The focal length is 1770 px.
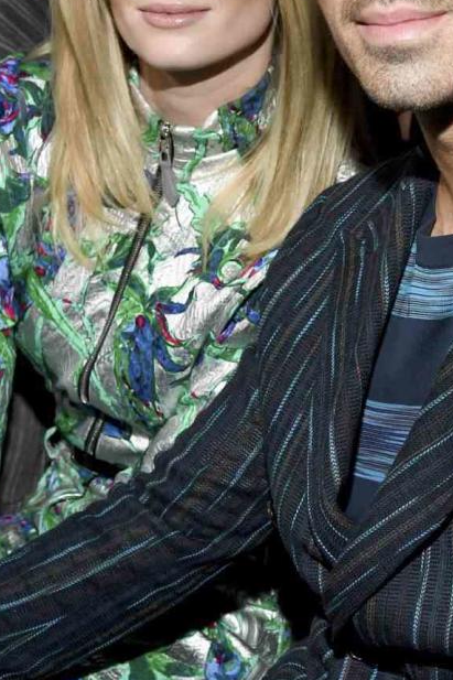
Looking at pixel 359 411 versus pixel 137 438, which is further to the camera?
pixel 137 438

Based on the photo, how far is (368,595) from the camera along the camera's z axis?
145 cm

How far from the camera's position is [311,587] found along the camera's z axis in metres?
1.57

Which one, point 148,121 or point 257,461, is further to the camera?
point 148,121

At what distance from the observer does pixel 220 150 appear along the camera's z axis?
2064mm

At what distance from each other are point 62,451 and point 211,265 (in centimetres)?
35

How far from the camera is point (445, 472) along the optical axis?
4.62ft

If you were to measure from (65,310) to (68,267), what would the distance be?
5cm

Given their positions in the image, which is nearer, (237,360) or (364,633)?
(364,633)

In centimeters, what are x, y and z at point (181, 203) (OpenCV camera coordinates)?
(-5, -16, 206)

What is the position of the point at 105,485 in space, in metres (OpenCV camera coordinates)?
(-0.14, 0.17, 2.11)

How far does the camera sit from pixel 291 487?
1.59 meters

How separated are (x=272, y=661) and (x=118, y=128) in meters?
0.64

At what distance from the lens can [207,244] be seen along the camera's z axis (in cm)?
200

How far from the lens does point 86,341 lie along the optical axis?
2050 mm

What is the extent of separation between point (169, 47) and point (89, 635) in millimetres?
680

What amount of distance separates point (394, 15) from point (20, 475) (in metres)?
1.14

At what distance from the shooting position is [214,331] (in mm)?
1981

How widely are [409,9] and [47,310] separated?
73cm

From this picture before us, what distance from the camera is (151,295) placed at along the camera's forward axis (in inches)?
79.5

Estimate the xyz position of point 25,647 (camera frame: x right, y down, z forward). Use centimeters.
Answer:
(-19, 30, 171)
